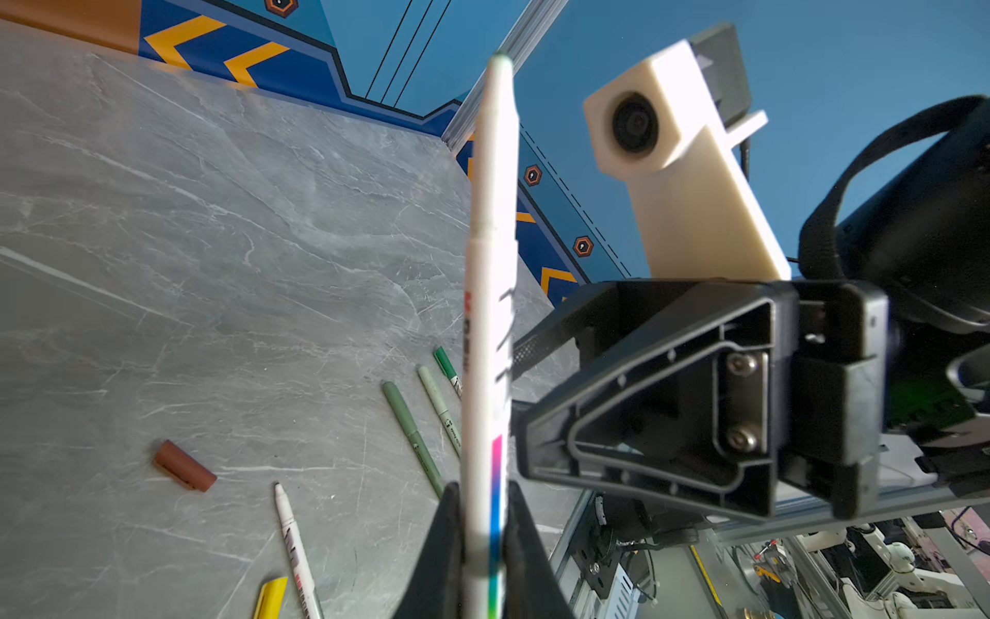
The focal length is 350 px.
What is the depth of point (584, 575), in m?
0.43
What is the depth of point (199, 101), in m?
0.42
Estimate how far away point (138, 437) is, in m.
0.24
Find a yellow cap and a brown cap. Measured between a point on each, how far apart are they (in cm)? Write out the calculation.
Yellow cap: at (273, 591), depth ~ 23.7 cm
Brown cap: at (173, 460), depth ~ 23.8 cm
Offset across the image ~ 10.8 cm
Depth offset = 23.8 - 23.7 = 0.1 cm
Straight-line distance = sqrt(offset across the image**2 + depth offset**2) = sqrt(10.8**2 + 0.1**2) = 10.8 cm
